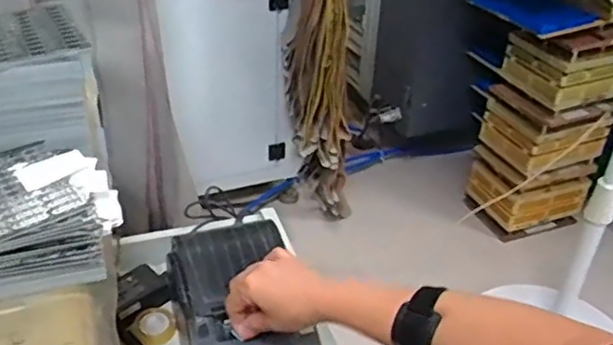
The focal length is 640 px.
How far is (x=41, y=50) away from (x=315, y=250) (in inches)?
44.88

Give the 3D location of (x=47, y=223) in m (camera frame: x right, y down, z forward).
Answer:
(-0.209, 0.041, 0.501)

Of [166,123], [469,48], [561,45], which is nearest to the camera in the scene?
[166,123]

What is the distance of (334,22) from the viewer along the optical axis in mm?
1310

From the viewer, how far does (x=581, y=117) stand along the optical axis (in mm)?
1527

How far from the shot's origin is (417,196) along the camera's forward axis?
1.864 metres

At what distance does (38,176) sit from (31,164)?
23 mm

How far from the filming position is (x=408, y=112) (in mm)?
1831

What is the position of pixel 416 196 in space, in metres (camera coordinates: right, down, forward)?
(0.319, 0.070, 1.862)

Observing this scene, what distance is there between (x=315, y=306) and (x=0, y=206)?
0.282m

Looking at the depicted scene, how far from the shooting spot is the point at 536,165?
1592 mm

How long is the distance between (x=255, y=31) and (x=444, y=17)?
0.458 meters

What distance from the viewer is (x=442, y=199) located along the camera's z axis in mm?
1875

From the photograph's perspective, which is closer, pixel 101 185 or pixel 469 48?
pixel 101 185

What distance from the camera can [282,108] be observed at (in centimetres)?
164.7

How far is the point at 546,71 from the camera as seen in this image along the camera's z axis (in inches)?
56.23

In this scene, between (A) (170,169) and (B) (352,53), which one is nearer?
(A) (170,169)

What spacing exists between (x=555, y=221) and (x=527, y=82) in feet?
1.497

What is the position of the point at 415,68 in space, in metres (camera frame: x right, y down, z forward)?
(0.293, -0.278, 1.738)

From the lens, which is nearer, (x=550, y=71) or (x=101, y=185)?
(x=101, y=185)

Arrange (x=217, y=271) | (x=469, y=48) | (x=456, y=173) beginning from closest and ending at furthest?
(x=217, y=271) → (x=469, y=48) → (x=456, y=173)

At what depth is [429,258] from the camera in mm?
1730

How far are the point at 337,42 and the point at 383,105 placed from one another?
0.589 metres
